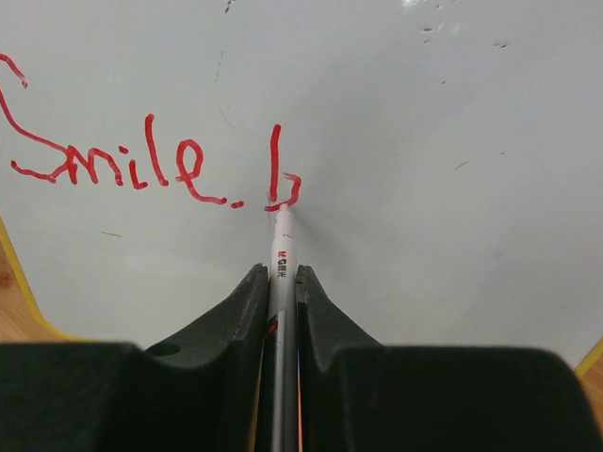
(1) what depth is the surface at (594, 304) at
Reply in plain English.
Solution: Roughly 200 mm from the viewpoint.
(2) How far away does the surface at (60, 213) sit from the point where this was shot? Reply in plain English.
Solution: Maybe 216 mm.
(3) From the camera, how far is the surface at (573, 230)? Reply in plain English.
Solution: Maybe 178 mm.
(4) What's the camera depth reading for the surface at (72, 45)? Reply in plain English.
Solution: About 162 mm from the camera.
(5) I'm trying to tell which is farther from the camera, the surface at (382, 364) or the surface at (236, 59). Reply in plain English.
Solution: The surface at (236, 59) is farther.
(6) From the camera, how far is the surface at (425, 314)? Reply in plain English.
Solution: Maybe 220 mm.
